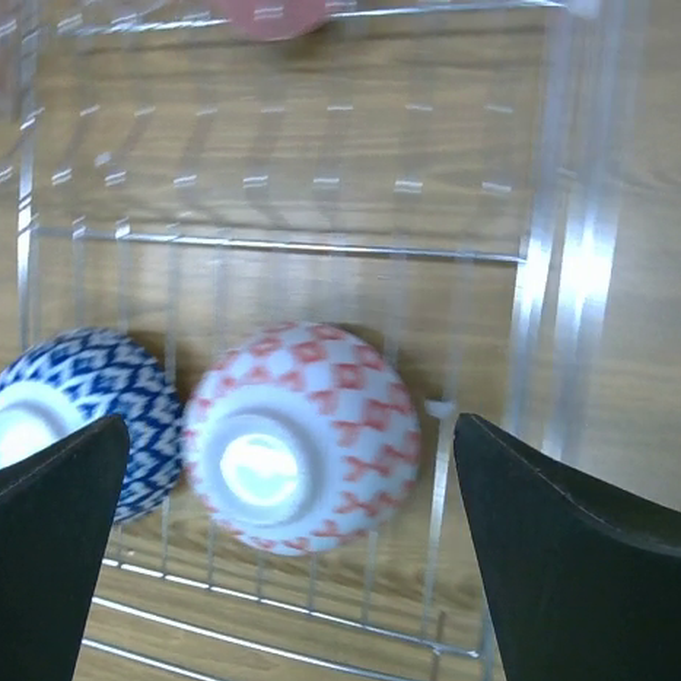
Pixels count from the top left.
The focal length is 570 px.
Swinging the camera left or right would put the blue-white bowl at 85,375 closer to the centre of view. Which is it?

Left.

Suppose two copies of the blue-white bowl at 85,375 slid sideways at the same speed in opposite directions. Which way, left or right, is the one that exits the photo last going?

Right.

